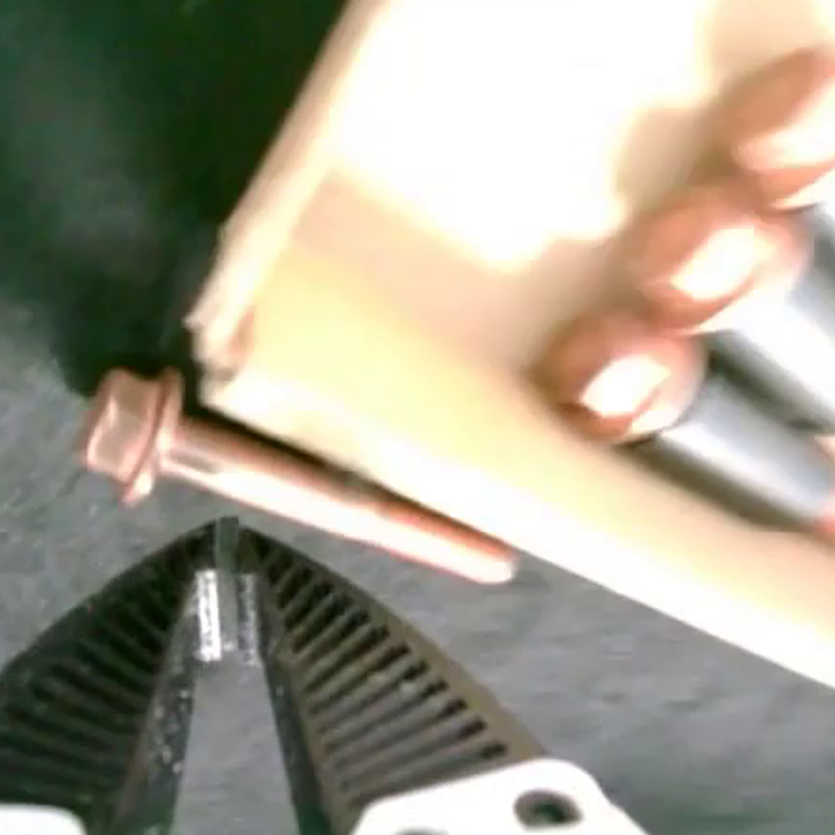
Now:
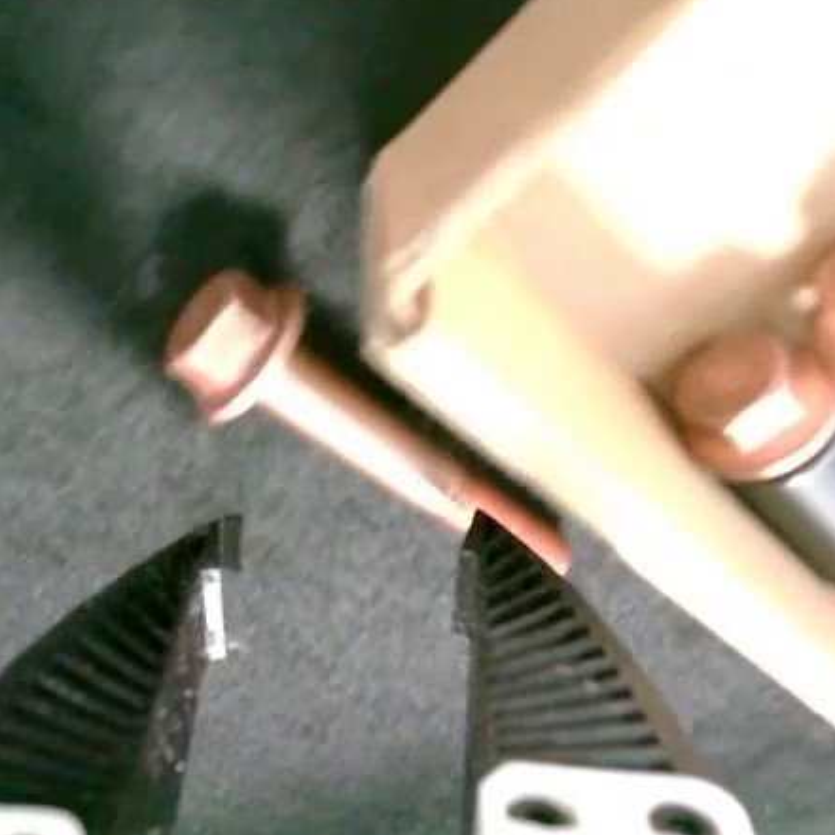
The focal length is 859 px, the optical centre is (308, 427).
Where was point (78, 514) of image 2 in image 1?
[58, 597]
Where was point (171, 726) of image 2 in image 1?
on the gripper
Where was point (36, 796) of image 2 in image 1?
on the gripper
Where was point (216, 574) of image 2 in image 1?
on the gripper
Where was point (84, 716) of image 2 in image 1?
on the gripper
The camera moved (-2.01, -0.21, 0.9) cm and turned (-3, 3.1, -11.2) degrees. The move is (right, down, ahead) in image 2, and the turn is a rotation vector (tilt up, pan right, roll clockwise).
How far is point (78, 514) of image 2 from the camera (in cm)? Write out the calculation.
In image 1: (58, 597)
Lens distortion: small
Without the rotation = (58, 597) rotated by (3, -3.1, 11.2) degrees = (-15, 497)
Shift in x = -15 - 78 = -93 px
Pixels from centre = -15 - 308 = -323 px
Depth = (focal length * move right - pixels from centre * move ahead) / shift = (859 * (-2.01) - (-323) * 0.9) / (-93) = (-1726.59 - (-290.7)) / (-93) = -1435.89 / (-93) = 15.4 cm
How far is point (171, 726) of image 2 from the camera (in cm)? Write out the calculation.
In image 1: it moves with the camera, so can't triangulate
Depth ≈ 10.1 cm
